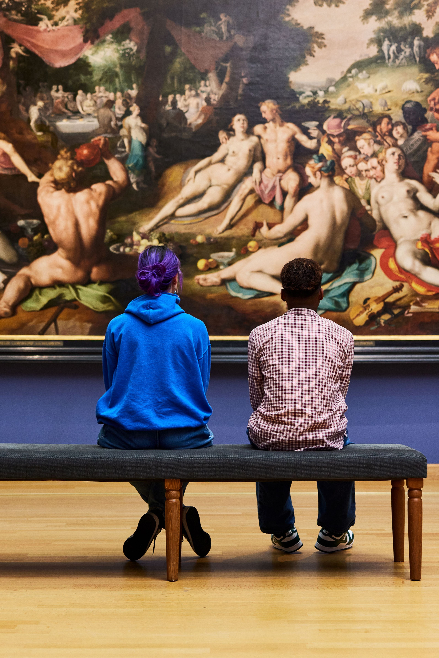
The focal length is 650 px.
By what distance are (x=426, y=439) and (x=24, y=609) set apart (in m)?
4.68

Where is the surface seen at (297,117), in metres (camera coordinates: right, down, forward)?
(0.78, -2.11, 6.43)

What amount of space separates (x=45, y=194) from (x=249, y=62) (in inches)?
95.3

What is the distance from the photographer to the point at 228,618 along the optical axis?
2658 millimetres

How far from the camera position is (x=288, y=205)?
6445mm

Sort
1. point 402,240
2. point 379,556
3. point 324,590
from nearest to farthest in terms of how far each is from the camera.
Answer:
point 324,590
point 379,556
point 402,240

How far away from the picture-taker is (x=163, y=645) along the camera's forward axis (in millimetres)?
2381

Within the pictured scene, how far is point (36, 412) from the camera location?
6453 millimetres

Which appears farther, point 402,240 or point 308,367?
point 402,240

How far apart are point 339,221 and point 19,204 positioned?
3195 millimetres

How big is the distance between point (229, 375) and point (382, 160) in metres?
2.63

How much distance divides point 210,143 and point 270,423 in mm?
3974

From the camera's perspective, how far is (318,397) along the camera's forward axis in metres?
3.21

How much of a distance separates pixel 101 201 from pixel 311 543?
3.99m

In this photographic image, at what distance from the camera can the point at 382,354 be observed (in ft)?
20.9

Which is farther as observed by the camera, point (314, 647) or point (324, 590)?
point (324, 590)

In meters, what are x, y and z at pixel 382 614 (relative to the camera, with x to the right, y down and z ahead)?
(0.68, 1.19, 2.70)

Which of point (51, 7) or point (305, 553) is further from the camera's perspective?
point (51, 7)

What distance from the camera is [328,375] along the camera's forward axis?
3.26 m

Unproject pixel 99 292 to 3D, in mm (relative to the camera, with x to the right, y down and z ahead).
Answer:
(-1193, -365, 6434)

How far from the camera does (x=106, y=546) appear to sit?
12.8 feet

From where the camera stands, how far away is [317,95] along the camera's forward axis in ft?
21.1

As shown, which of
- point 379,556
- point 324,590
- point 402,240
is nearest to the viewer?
point 324,590
